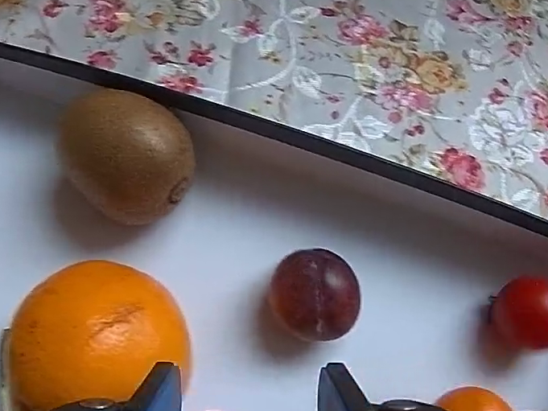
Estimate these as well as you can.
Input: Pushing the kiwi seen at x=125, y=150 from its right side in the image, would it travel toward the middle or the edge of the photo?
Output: The edge.
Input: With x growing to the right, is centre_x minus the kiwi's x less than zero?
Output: No.
